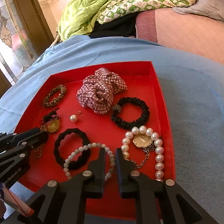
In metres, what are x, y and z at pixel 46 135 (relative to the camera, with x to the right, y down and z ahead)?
(-0.103, 0.036, 0.155)

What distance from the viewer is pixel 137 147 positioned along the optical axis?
0.130m

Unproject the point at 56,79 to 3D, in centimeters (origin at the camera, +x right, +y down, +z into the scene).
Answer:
(-13.7, -8.4, 25.3)

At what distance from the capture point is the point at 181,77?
0.686 ft

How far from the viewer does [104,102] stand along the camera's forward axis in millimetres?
163

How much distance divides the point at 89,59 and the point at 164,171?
0.357 meters

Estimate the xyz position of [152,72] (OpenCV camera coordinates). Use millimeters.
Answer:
(73, -71, 185)

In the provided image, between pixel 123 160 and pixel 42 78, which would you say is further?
pixel 42 78

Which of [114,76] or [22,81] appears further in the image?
[22,81]

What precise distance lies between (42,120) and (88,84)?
108mm

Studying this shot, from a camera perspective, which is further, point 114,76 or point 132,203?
point 114,76

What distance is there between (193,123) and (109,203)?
156 mm

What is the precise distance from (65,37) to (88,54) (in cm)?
33.7

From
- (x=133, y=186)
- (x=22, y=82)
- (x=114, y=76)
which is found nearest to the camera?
(x=133, y=186)

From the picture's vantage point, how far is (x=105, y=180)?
0.108 metres

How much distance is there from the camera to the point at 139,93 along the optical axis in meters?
0.191

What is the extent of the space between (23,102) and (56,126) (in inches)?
8.05

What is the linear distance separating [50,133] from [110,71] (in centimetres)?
16.6

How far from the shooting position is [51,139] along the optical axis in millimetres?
161

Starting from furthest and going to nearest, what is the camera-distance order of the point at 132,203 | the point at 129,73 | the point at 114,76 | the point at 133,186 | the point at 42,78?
1. the point at 42,78
2. the point at 129,73
3. the point at 114,76
4. the point at 132,203
5. the point at 133,186

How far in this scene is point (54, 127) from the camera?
0.170m

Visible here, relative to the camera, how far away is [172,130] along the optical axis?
0.455 ft

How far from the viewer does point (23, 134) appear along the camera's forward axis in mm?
133
